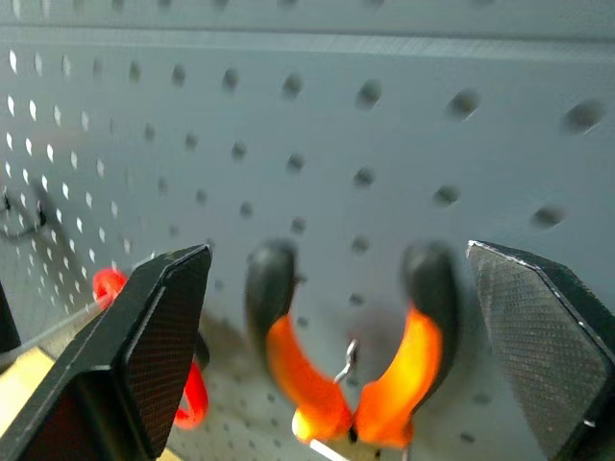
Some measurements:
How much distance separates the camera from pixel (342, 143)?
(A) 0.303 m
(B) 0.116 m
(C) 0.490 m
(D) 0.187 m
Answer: (B)
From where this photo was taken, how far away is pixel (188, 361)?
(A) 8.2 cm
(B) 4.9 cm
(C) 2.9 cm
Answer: (A)
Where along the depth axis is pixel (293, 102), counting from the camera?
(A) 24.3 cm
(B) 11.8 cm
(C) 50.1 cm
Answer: (B)
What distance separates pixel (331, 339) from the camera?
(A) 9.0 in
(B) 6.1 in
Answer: (B)
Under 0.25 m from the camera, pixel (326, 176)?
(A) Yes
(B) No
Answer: (A)
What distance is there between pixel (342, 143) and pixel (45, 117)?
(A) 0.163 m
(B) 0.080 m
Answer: (A)
